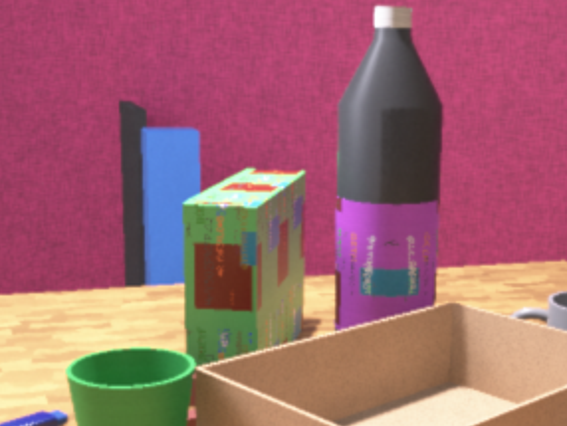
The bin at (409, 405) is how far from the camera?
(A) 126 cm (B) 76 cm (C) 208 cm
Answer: (B) 76 cm
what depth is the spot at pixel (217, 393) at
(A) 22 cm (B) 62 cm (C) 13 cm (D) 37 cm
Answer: (B) 62 cm
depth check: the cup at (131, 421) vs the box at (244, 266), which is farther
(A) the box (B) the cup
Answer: (A) the box
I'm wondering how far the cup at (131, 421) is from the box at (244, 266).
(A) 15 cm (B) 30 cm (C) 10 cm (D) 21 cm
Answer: (D) 21 cm
